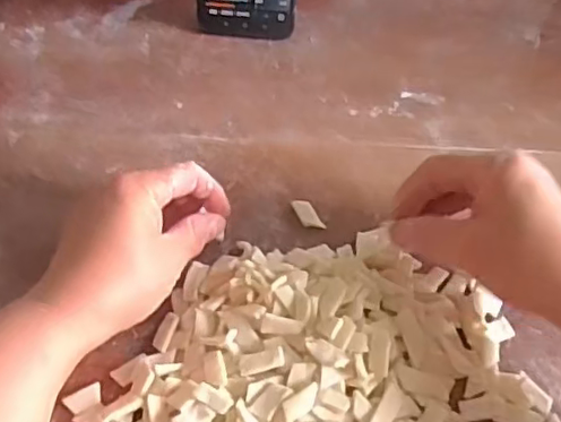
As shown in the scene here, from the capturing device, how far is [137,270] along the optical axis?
1.154 ft

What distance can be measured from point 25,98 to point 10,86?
0.072ft

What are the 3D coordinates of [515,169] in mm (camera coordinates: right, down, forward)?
(115, -21, 331)

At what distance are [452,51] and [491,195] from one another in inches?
9.17

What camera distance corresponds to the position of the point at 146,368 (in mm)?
360

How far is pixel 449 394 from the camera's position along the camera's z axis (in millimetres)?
361

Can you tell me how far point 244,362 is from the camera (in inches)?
13.80

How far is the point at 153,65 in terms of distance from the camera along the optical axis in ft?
1.736

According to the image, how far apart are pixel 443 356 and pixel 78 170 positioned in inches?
10.78

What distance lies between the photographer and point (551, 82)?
0.513 meters

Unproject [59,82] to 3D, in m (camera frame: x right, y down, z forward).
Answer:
(-0.175, -0.102, 0.516)

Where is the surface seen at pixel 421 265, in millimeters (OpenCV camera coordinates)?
(85, 32, 407)

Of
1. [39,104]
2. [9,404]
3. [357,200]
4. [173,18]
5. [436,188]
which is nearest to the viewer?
[9,404]

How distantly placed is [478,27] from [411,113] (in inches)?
4.81

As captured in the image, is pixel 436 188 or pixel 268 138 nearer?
pixel 436 188

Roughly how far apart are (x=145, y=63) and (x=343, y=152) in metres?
0.182

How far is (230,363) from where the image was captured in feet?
1.154

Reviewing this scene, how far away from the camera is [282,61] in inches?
20.89

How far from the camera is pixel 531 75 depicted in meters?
0.516

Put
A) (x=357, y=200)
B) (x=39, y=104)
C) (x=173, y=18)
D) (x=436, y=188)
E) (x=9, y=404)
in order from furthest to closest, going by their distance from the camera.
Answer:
(x=173, y=18) → (x=39, y=104) → (x=357, y=200) → (x=436, y=188) → (x=9, y=404)

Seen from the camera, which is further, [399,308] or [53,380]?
[399,308]

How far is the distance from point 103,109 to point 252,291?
21.1 centimetres

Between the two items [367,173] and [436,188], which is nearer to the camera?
[436,188]
